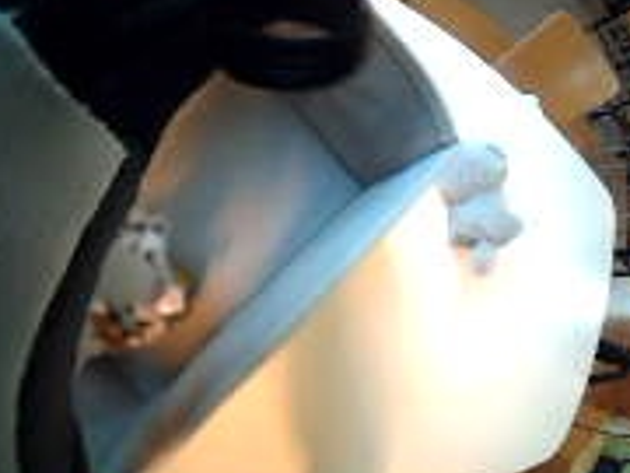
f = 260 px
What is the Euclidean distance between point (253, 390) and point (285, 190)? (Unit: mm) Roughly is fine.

Approximately 232 millimeters.

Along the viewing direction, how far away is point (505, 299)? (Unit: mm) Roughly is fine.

Approximately 335 millimeters.

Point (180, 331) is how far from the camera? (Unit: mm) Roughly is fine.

Approximately 264 millimeters.

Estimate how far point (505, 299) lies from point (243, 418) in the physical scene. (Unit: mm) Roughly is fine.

Approximately 407 millimeters.

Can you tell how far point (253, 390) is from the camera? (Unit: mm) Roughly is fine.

Approximately 277 millimeters.

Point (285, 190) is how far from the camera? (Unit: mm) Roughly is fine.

Approximately 294 millimeters.

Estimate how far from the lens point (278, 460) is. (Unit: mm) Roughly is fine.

Approximately 264 millimeters.

